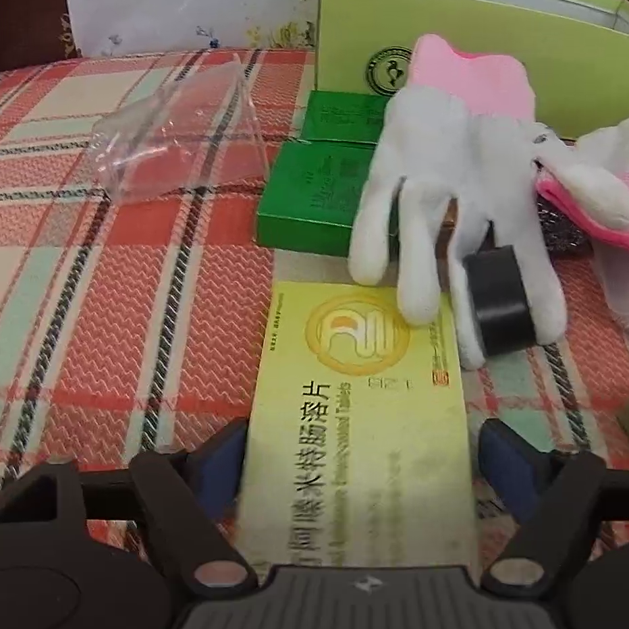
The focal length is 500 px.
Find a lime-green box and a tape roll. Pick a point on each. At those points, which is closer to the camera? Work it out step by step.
Lime-green box: pixel (601, 63), depth ≈ 26.7 cm
Tape roll: pixel (500, 301), depth ≈ 17.5 cm
Comparison: 17.5 < 26.7
Closer: tape roll
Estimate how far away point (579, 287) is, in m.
0.22
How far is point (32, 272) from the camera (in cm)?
19.3
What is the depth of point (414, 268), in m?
0.17
